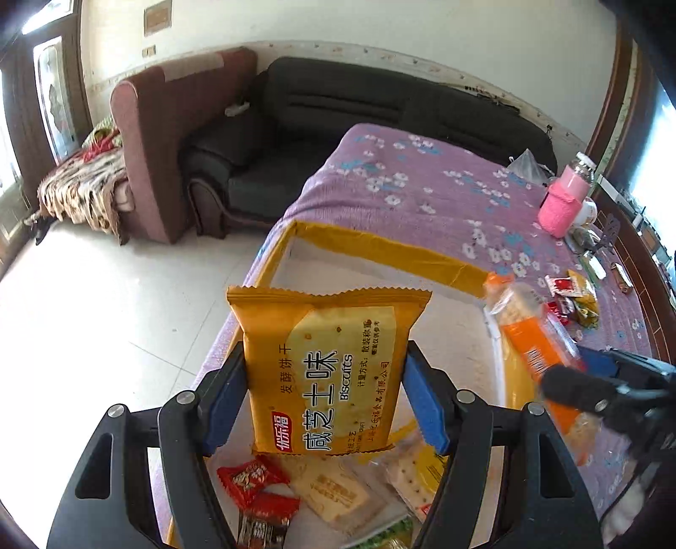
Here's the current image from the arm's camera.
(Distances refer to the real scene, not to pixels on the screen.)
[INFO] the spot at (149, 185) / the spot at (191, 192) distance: 232 mm
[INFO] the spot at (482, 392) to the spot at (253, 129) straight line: 1346 mm
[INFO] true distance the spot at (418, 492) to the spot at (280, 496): 87 mm
